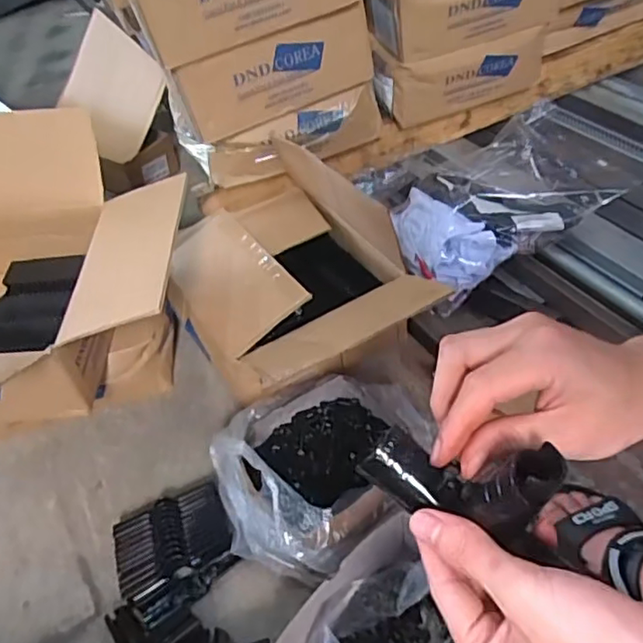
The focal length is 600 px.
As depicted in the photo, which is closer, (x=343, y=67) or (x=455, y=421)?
(x=455, y=421)

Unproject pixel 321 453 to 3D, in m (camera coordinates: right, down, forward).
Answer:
(0.000, 0.169, 0.799)

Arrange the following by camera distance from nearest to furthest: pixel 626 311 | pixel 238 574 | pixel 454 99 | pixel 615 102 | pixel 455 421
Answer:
pixel 455 421
pixel 238 574
pixel 626 311
pixel 454 99
pixel 615 102

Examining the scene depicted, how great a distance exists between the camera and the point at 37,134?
807 mm

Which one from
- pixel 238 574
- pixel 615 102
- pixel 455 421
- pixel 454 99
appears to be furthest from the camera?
pixel 615 102

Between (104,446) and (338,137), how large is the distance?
0.61 metres

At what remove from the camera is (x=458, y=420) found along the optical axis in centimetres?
31.9

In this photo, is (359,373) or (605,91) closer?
(359,373)

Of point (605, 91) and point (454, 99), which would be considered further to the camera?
point (605, 91)

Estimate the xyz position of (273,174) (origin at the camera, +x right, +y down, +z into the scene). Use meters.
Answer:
(-0.082, -0.257, 1.018)

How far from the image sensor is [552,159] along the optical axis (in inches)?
37.59

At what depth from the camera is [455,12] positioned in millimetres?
929

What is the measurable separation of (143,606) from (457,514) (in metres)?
0.54

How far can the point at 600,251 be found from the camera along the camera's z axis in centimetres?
94.9

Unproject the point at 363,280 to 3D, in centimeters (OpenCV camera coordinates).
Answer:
(6.6, -6.6, 93.0)

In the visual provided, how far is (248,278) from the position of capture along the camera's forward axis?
2.821ft

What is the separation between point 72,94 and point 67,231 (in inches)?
19.61

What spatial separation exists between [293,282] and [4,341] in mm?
420

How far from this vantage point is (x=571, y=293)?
36.54 inches

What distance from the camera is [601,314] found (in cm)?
89.9

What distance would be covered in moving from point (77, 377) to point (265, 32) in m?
0.53

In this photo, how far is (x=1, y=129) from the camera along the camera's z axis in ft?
2.60

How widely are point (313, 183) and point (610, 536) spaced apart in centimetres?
62.0
